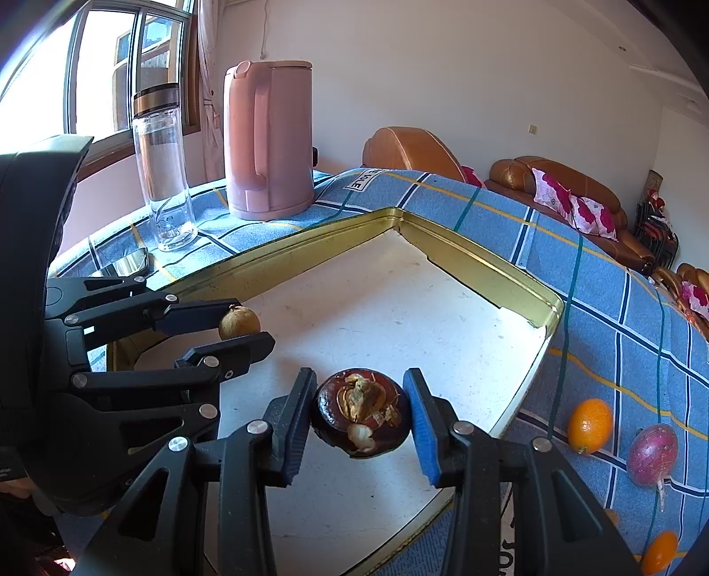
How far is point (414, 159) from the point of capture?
1.05m

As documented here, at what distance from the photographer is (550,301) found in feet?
0.58

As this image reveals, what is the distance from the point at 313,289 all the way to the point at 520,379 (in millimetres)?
178

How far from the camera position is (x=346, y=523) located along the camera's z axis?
97mm

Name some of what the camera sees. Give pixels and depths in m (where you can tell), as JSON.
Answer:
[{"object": "purple fruit", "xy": [652, 454]}, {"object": "clear bottle", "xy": [162, 168]}, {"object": "pink kettle", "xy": [265, 142], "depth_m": 0.272}, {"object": "dark brown mangosteen", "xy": [361, 412], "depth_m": 0.091}]

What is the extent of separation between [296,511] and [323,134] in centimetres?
242.8

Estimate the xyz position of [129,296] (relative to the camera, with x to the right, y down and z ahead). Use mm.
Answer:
(-130, -5, 114)

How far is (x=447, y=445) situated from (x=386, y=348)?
0.12 metres

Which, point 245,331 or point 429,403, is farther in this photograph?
point 245,331

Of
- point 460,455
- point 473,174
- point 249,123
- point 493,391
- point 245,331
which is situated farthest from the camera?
point 473,174

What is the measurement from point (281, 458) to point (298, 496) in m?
0.07

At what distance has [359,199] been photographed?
0.34 meters

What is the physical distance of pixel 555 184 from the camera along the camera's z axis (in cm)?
166.5

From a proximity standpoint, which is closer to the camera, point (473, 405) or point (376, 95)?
point (473, 405)

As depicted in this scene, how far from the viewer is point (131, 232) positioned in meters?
0.29

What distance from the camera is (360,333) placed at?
19.5 cm

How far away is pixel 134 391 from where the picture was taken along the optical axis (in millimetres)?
70

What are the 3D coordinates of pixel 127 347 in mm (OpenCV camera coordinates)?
(-160, 30, 137)
